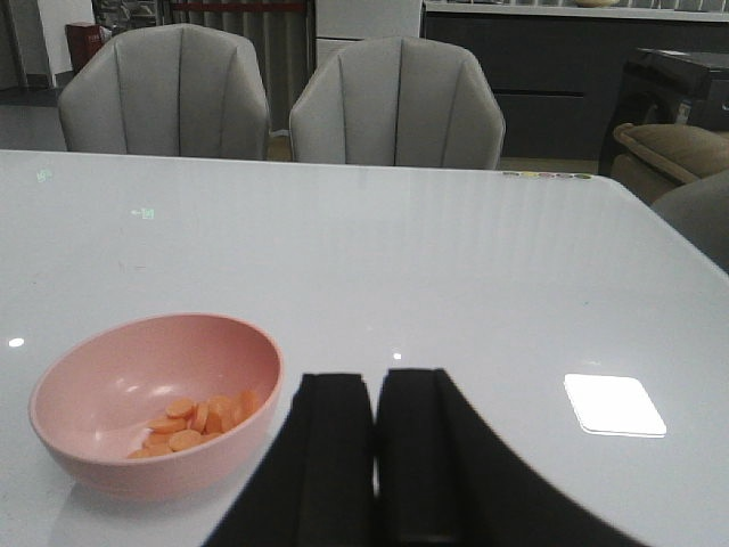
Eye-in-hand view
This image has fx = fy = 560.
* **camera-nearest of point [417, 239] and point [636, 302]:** point [636, 302]
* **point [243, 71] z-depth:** 1281 mm
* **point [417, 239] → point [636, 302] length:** 235 mm
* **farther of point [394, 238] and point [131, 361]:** point [394, 238]
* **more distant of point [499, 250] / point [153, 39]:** point [153, 39]
